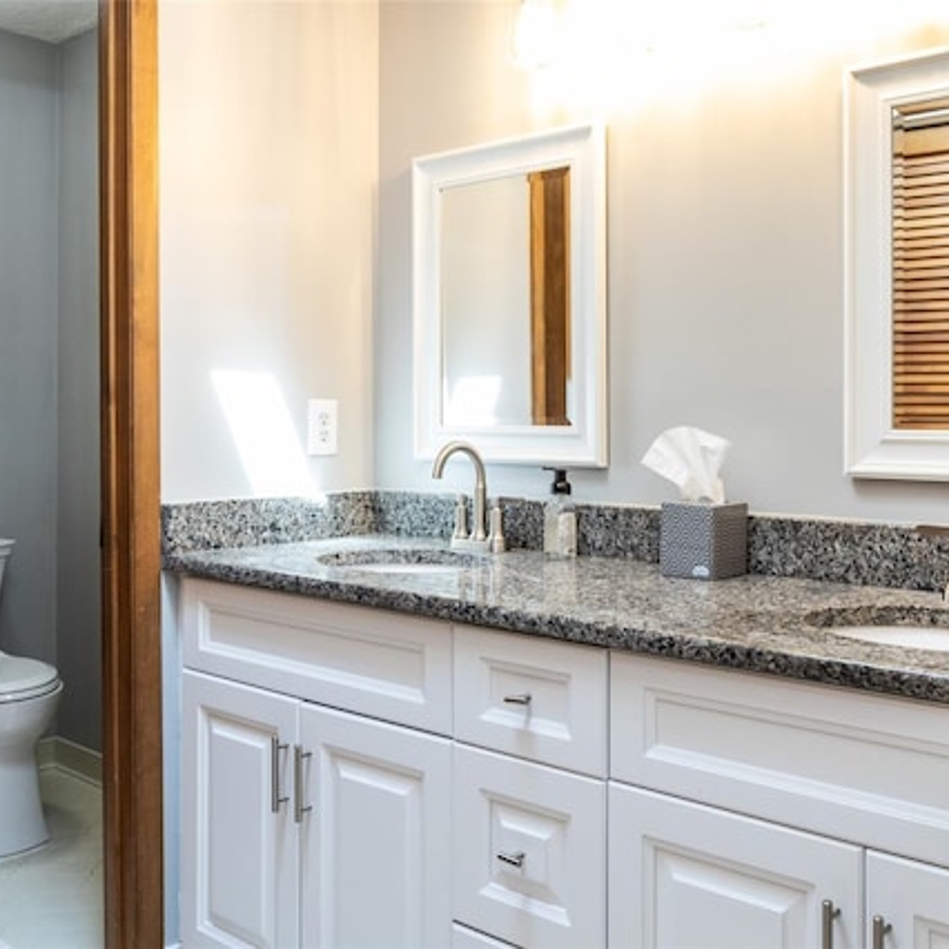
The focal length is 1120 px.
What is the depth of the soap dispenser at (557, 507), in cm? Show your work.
Endpoints: (559, 468), (559, 556)
Actual size: about 16.9 cm
Size in pixels = 556 - 468 = 88 px
Depth = focal length * actual size / size in pixels = 1120 * 16.9 / 88 = 215.1 cm
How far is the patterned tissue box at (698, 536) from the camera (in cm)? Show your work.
Endpoints: (659, 540), (748, 540)
Actual size: about 14.6 cm
Size in pixels = 748 - 659 = 89 px
Depth = focal length * actual size / size in pixels = 1120 * 14.6 / 89 = 183.7 cm
